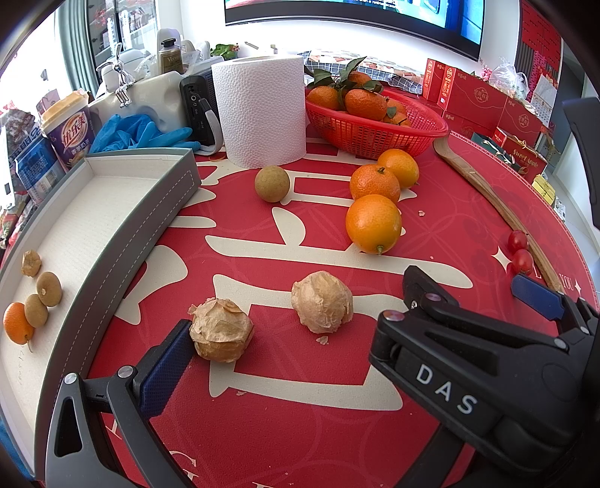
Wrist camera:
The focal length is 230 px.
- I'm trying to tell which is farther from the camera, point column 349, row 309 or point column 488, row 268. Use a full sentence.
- Of the pair point column 349, row 309 and point column 488, row 268, the one farther out is point column 488, row 268.
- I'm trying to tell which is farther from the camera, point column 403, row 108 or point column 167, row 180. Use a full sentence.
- Of the pair point column 403, row 108 and point column 167, row 180, the one farther out is point column 403, row 108.
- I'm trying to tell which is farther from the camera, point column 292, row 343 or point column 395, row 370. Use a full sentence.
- Of the pair point column 292, row 343 and point column 395, row 370, the one farther out is point column 292, row 343.
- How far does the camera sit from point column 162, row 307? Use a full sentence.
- Point column 162, row 307 appears at a camera distance of 11.9 cm.
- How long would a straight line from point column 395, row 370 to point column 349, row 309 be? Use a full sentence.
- The straight-line distance between point column 395, row 370 and point column 349, row 309 is 4.2 cm.
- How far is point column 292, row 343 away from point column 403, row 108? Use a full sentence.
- Point column 403, row 108 lies at a distance from point column 292, row 343 of about 28.9 cm.
